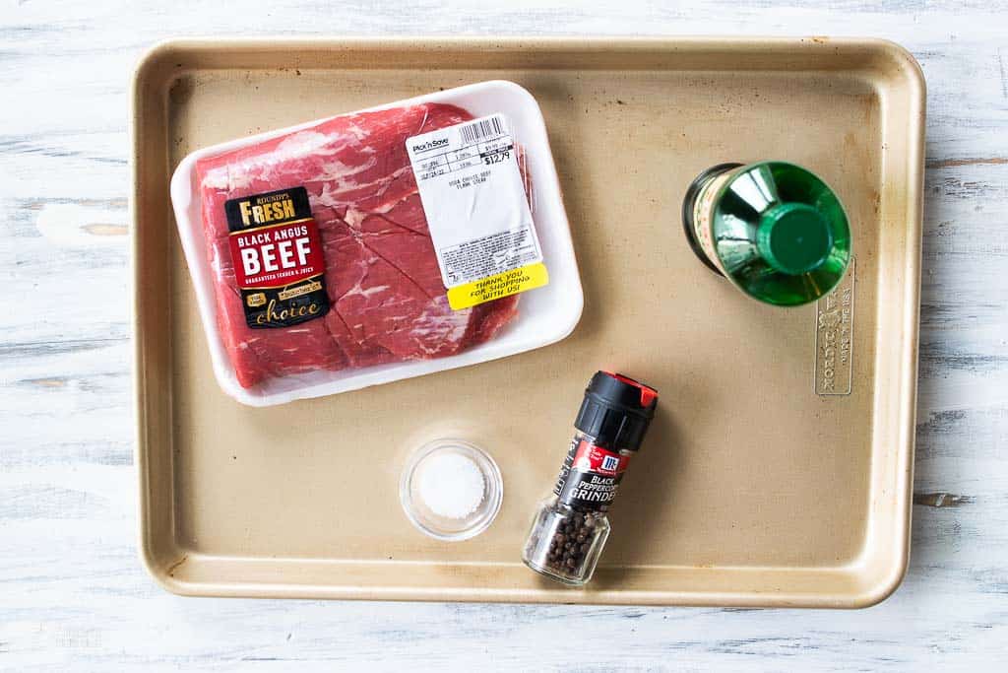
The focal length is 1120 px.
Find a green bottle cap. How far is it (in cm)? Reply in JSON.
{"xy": [793, 237], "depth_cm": 51.3}
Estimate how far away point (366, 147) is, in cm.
61.0
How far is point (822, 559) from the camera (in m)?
0.638
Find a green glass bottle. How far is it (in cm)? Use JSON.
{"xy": [769, 230], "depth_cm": 51.5}
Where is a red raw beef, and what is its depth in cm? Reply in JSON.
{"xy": [353, 249], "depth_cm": 61.5}
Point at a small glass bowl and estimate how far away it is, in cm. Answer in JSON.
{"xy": [448, 522], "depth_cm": 63.1}
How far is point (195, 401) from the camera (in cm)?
63.4
